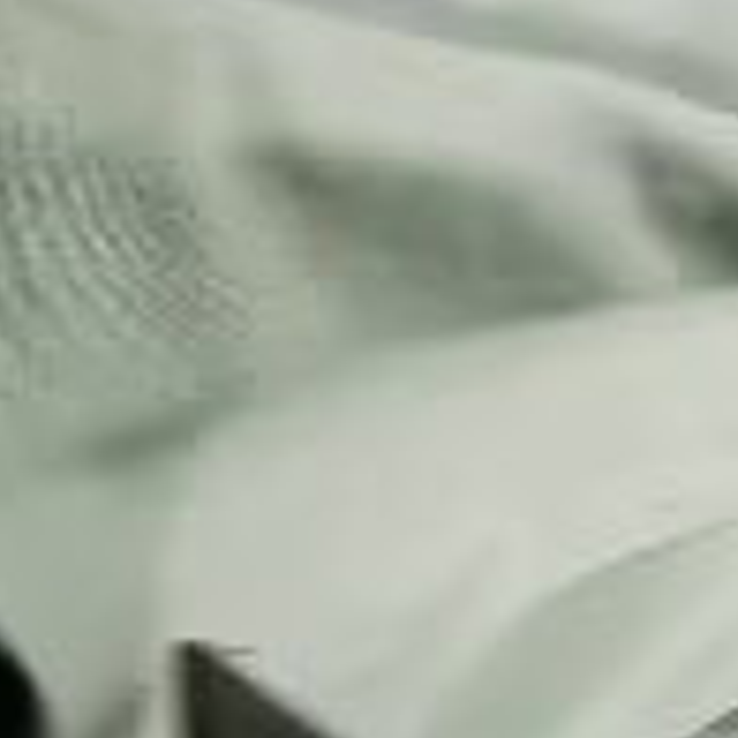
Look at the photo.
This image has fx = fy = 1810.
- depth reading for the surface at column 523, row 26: 33 cm
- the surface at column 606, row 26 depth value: 36 cm
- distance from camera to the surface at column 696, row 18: 40 cm
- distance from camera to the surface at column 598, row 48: 36 cm
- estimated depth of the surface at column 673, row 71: 39 cm
